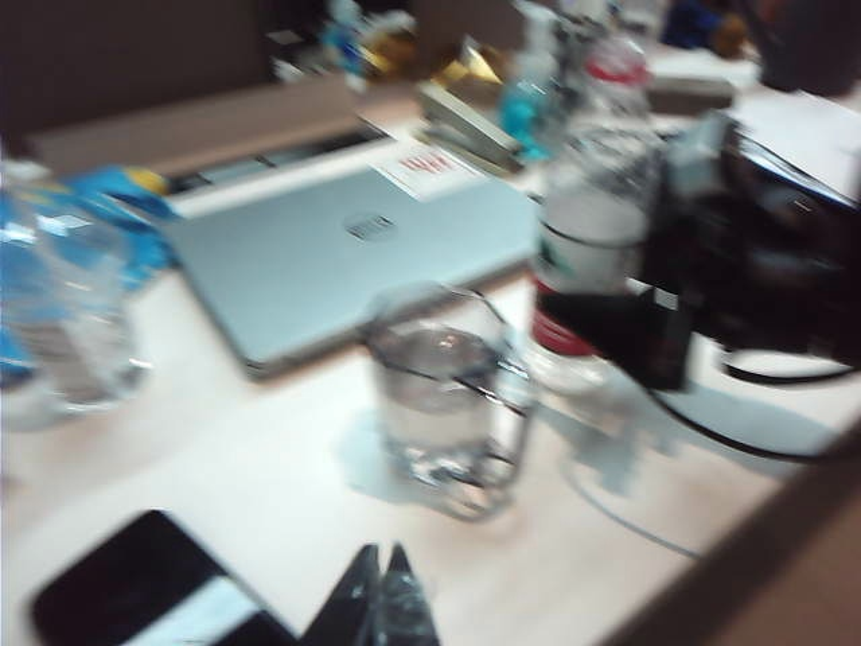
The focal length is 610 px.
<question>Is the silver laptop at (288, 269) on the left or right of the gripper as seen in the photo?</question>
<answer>left</answer>
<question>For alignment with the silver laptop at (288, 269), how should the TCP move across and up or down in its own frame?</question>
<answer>left: 12.4cm / down: 12.9cm</answer>
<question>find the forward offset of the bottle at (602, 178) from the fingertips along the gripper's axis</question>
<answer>26.9cm</answer>
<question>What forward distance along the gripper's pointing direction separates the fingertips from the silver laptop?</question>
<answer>40.5cm</answer>
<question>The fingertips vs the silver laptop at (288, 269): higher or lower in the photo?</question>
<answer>lower</answer>
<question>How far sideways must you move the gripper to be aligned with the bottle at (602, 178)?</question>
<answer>right: 9.4cm</answer>
